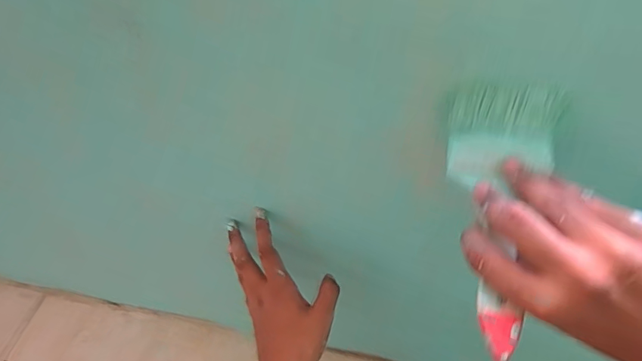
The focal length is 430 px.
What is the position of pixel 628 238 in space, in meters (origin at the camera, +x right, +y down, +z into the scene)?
(0.157, 0.030, 0.240)

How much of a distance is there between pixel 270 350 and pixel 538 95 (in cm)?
31.9

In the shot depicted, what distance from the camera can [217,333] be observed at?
69.3cm

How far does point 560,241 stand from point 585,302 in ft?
0.11

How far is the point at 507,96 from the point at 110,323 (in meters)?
0.67

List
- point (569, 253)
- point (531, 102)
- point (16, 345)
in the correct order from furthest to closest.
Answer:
point (16, 345) > point (531, 102) > point (569, 253)

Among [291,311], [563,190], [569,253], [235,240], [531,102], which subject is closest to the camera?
[569,253]

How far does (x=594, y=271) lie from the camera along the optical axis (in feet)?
0.77

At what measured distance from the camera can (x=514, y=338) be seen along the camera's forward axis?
26.2 cm

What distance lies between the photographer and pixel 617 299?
0.24m

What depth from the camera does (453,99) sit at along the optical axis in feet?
1.09

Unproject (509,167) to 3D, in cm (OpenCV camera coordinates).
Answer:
(12.5, -0.9, 30.5)

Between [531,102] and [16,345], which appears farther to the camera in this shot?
[16,345]

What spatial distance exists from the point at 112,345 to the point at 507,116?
65.6cm

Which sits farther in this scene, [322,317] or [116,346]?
[116,346]

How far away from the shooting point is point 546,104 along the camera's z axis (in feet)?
1.05

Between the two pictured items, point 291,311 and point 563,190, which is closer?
point 563,190

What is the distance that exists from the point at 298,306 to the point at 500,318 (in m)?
0.21

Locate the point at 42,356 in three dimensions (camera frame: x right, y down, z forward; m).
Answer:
(-0.435, 0.273, 0.650)

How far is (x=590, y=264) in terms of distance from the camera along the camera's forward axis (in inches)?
9.28

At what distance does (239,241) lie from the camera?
477mm

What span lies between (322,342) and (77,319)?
1.554ft

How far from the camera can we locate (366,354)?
68.1 cm
